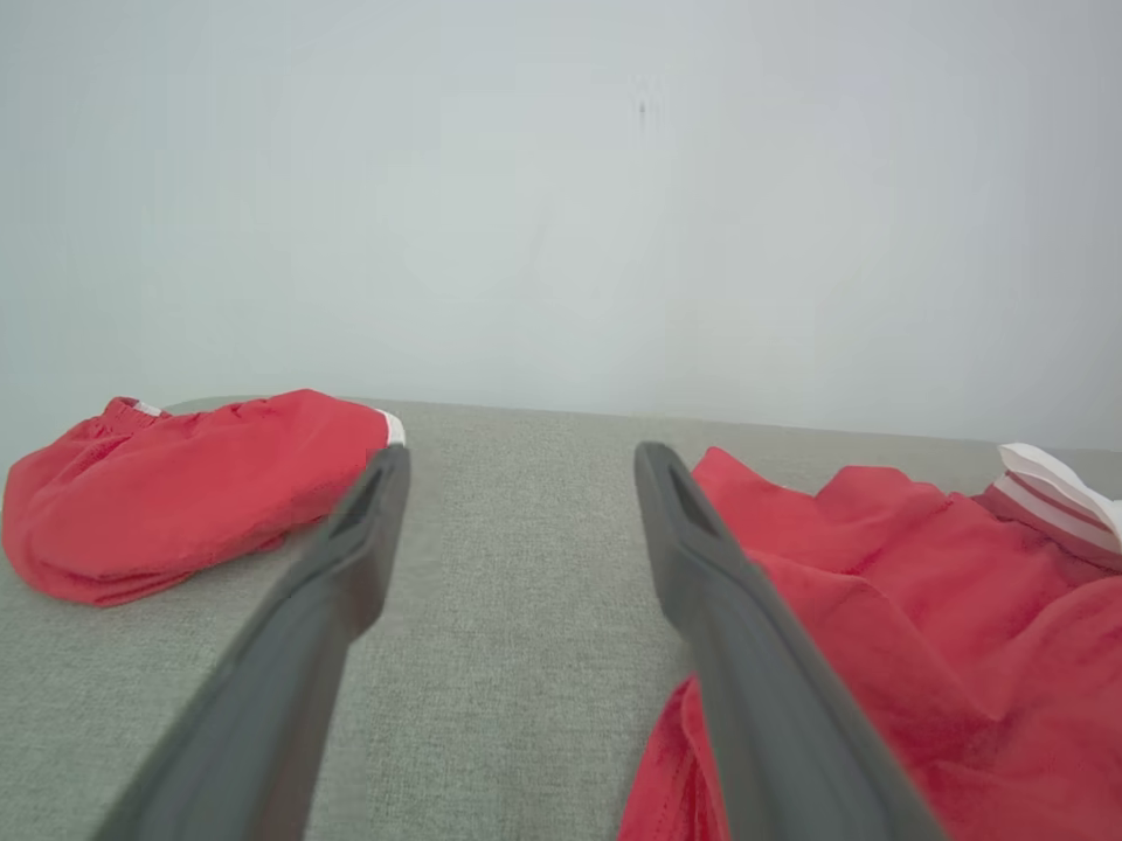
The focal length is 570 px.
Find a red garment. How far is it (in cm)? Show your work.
Location: (165, 492)
Edges: (3, 546), (364, 406)
Size in pixels = √((364 − 3)² + (546 − 406)²) = 387 px
Actual size ≈ 18.8 cm
Depth = focal length × actual size ÷ size in pixels = 570 × 18.8 ÷ 387 = 27.7 cm
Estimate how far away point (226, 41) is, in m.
0.511
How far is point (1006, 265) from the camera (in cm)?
57.8
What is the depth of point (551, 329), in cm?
61.7
